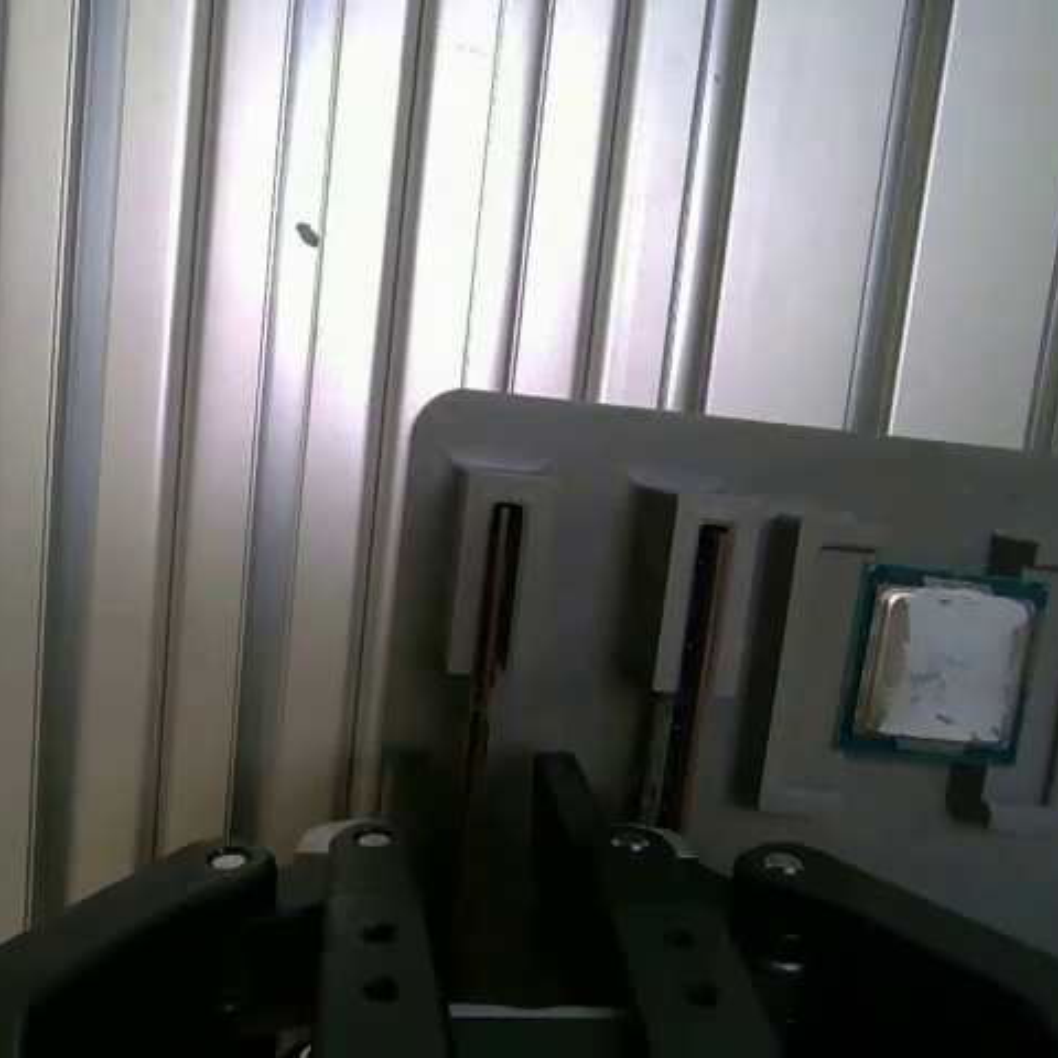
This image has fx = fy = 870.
**Question:** how far away is the square processor chip from the camera in this shot
Round it.
**Answer:** 6 inches

**Question:** Is the square processor chip more than 1.8 inches wide, edge to edge? Return a boolean.
**Answer:** false

